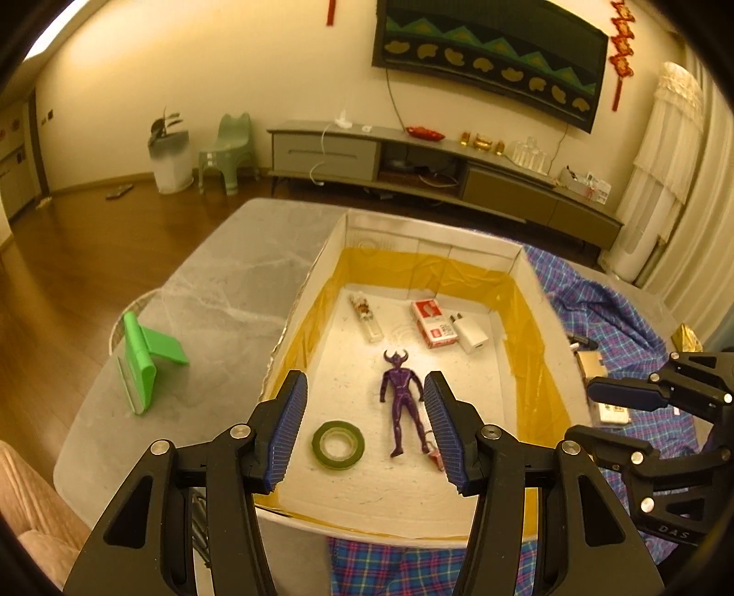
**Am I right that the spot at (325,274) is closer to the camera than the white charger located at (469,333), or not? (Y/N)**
Y

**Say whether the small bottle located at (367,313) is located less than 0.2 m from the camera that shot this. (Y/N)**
N

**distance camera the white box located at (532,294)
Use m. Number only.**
0.268

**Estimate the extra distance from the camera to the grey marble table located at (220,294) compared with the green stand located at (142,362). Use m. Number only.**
0.159

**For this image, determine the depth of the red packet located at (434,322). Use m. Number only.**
0.343

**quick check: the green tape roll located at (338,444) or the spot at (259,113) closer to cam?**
green tape roll located at (338,444)

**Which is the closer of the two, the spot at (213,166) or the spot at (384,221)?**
spot at (384,221)

